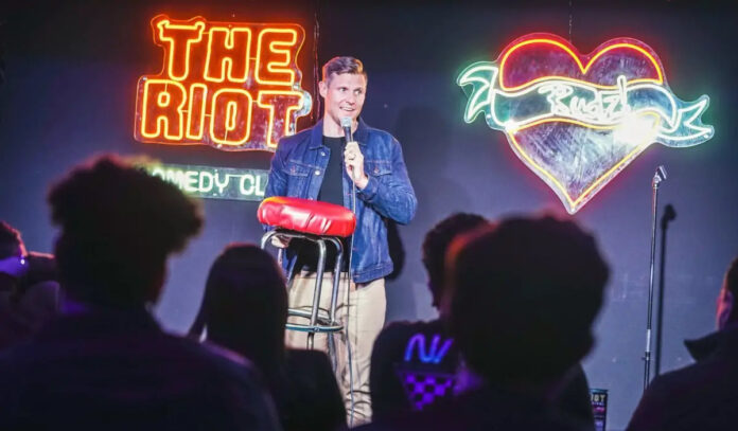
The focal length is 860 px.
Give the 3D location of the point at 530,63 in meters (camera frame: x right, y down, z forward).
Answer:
(1.06, -1.00, 5.61)

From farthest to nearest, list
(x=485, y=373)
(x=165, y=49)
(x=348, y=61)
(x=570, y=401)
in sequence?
1. (x=165, y=49)
2. (x=348, y=61)
3. (x=570, y=401)
4. (x=485, y=373)

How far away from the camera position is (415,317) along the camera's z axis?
223 inches

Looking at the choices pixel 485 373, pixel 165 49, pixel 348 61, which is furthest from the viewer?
pixel 165 49

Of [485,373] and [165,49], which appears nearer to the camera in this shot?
[485,373]

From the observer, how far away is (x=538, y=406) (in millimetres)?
1308

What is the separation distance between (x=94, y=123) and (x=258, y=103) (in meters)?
1.18

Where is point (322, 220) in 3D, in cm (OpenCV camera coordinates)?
(-23, 3, 435)

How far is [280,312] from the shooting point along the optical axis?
2385 millimetres

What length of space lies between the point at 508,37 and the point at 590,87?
0.62 metres

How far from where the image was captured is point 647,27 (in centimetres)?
559

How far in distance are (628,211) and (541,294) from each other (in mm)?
4528

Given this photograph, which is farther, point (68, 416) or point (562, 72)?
point (562, 72)

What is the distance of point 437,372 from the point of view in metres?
2.69

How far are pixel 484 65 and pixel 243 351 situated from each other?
374 cm

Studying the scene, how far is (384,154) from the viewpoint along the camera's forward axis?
5035 millimetres

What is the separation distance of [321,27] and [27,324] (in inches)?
148

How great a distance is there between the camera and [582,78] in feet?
18.3

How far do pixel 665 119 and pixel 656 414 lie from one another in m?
4.04

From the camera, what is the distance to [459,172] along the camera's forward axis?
18.7ft

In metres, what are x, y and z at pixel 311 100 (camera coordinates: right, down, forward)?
(-0.38, -0.77, 5.73)

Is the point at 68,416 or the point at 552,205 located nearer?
the point at 68,416

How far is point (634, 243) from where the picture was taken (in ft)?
18.3
